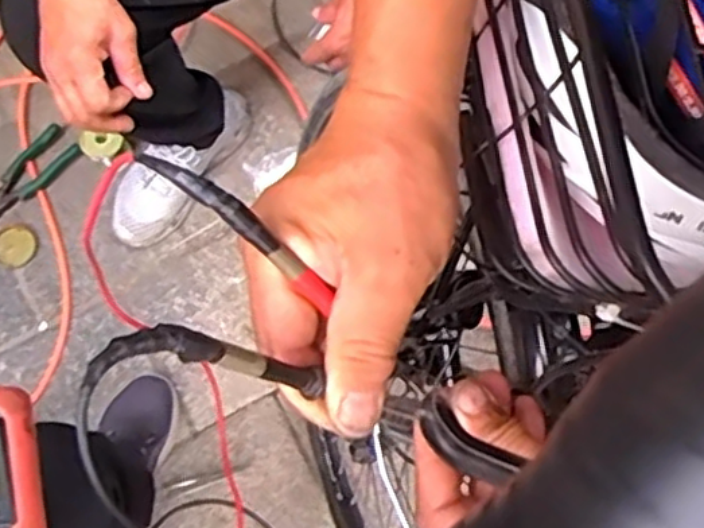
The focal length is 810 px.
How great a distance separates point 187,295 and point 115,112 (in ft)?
1.598

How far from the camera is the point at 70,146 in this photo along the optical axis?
1.237 meters

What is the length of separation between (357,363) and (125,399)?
0.846 metres

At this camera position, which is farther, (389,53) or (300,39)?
(300,39)

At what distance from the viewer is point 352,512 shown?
1010 mm

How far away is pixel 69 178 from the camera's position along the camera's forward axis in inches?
48.29

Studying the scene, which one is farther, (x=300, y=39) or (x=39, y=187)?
(x=300, y=39)

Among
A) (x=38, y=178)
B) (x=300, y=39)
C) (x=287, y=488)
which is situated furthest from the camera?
(x=300, y=39)

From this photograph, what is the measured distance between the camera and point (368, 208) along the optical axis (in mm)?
316

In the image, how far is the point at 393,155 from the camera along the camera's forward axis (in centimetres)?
31.7

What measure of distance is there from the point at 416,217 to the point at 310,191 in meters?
0.044

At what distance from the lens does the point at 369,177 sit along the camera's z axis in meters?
0.317

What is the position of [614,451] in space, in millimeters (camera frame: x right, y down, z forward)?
(28, 20, 87)

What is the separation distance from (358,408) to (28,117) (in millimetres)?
1099

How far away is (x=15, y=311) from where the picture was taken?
116.2cm

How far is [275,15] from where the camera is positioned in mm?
1334

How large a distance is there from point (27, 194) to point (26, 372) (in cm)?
26.7

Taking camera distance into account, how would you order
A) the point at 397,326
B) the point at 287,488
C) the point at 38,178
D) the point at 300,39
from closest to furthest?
the point at 397,326 < the point at 287,488 < the point at 38,178 < the point at 300,39

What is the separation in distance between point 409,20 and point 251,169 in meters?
0.946

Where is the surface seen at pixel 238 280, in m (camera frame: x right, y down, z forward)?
(-0.166, 0.025, 1.191)

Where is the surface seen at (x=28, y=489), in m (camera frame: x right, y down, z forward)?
(-0.163, 0.114, 0.407)

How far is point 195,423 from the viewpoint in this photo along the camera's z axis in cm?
112.3
